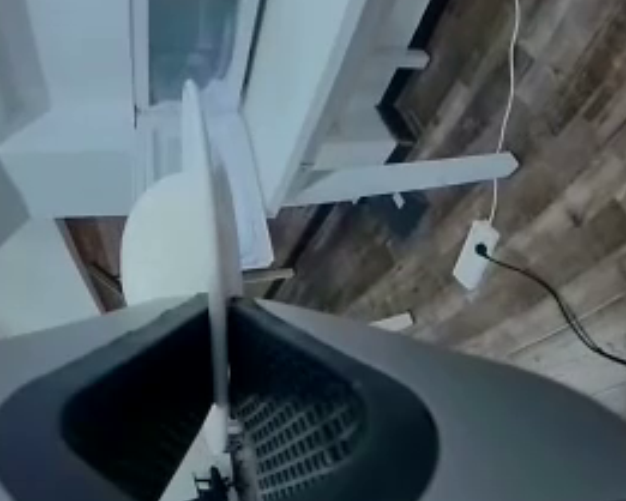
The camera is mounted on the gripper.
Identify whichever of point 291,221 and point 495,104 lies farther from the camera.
Looks like point 291,221.
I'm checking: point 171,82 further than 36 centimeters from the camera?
Yes
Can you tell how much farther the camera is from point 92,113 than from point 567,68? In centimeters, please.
Something like 15.0 centimeters.
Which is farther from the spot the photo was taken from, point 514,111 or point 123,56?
Point 514,111 is the more distant one.
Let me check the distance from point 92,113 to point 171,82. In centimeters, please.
About 48.5 centimeters.
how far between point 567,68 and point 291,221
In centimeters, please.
roughly 167.7 centimeters
